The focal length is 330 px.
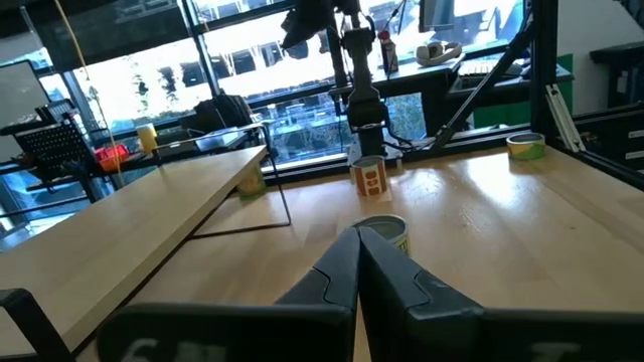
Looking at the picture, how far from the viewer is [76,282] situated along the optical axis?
0.733ft

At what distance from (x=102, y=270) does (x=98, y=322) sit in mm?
54

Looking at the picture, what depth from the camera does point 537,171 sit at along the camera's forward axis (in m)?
0.558

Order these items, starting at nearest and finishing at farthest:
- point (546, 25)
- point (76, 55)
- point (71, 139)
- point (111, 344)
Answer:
point (111, 344) → point (546, 25) → point (71, 139) → point (76, 55)

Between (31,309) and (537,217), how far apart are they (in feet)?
1.658

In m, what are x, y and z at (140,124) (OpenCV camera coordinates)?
(-1.666, -0.544, 2.925)

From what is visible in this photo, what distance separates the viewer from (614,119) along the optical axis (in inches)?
26.15

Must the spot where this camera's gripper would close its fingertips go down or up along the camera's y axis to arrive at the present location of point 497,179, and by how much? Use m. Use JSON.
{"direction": "up", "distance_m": 0.027}

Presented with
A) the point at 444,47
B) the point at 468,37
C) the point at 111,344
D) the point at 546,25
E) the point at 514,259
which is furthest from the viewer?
the point at 468,37

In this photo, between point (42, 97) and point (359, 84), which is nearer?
point (359, 84)

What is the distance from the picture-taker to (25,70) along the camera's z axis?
2.472m

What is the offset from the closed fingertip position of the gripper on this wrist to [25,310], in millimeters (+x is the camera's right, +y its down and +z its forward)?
(-151, 41, 43)

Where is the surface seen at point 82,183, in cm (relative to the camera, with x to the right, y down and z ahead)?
(-152.0, -0.5, 202.0)

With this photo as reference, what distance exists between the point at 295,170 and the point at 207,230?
11.14 inches

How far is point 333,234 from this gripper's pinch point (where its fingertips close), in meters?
0.405

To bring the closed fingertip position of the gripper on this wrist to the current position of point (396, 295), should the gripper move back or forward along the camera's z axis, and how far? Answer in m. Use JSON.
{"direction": "back", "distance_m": 0.046}

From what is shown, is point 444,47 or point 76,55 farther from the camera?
point 76,55

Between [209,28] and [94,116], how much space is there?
1.313 meters

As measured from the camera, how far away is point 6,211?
9.259 feet

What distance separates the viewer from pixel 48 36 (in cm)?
266.4

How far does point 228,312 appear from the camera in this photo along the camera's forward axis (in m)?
0.035

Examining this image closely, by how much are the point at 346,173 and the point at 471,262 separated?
43.1 cm

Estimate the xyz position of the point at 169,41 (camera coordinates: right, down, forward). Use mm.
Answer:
(-1305, -1201, 2720)

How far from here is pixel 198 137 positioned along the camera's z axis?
2.202m

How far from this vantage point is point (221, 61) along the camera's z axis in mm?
2756

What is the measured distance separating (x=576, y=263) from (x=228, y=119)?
2.387 metres

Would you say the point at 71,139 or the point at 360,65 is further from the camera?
the point at 71,139
